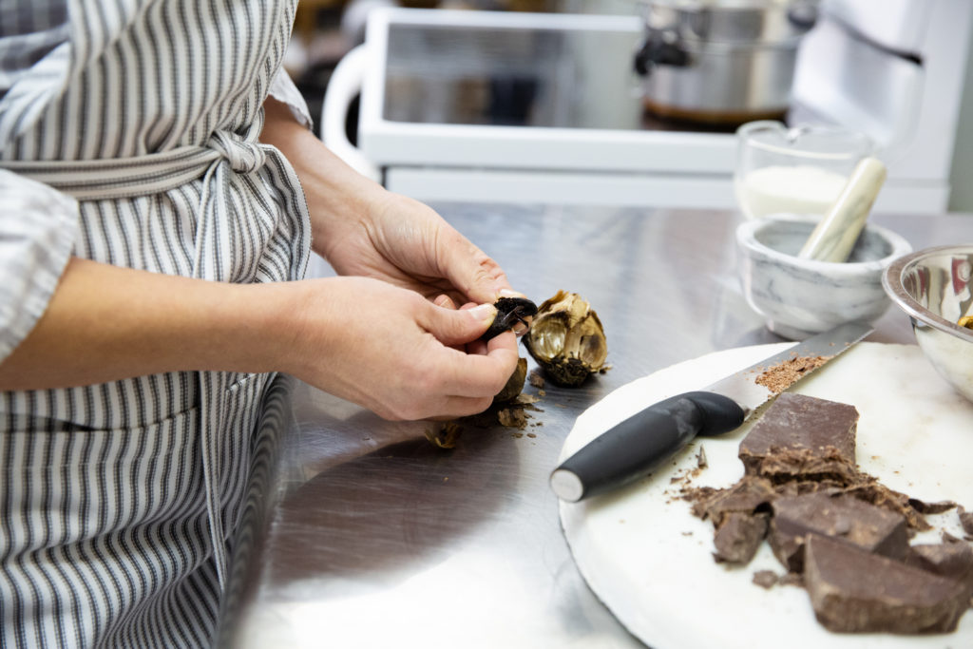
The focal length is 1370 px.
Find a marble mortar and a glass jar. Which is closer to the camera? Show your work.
Marble mortar: at (812, 280), depth ≈ 108.4 cm
Glass jar: at (794, 166), depth ≈ 135.8 cm
Depths: 108.4 < 135.8
Answer: marble mortar
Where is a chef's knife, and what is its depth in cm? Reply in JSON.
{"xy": [682, 422], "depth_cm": 90.8}
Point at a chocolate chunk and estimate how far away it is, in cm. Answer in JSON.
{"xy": [834, 526], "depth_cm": 81.9}
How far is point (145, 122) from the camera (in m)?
0.885
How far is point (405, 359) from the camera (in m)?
0.899
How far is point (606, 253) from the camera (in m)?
1.304
